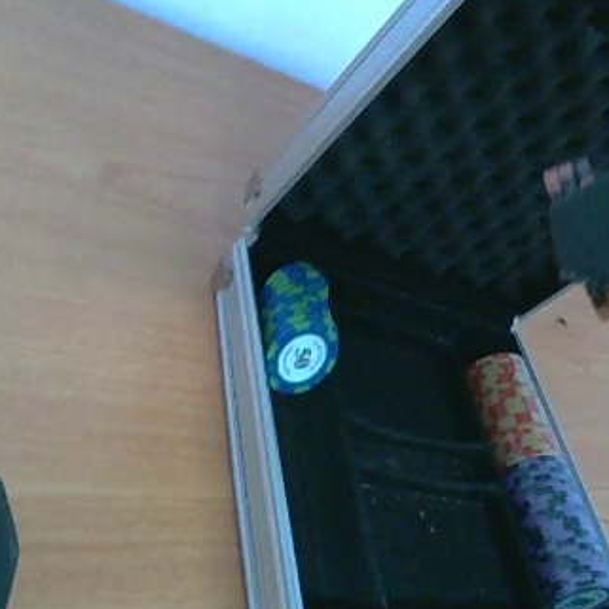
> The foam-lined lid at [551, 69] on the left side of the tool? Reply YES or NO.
NO
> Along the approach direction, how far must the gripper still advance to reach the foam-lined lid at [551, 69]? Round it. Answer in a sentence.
Projected onto the approach axis, the distance from the fingertips to the foam-lined lid at [551, 69] comes to 27 cm.
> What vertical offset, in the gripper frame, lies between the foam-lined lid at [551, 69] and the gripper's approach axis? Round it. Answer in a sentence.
In the wrist view, the vertical jog that puts the tool tip in line with the foam-lined lid at [551, 69] is 1 cm up.
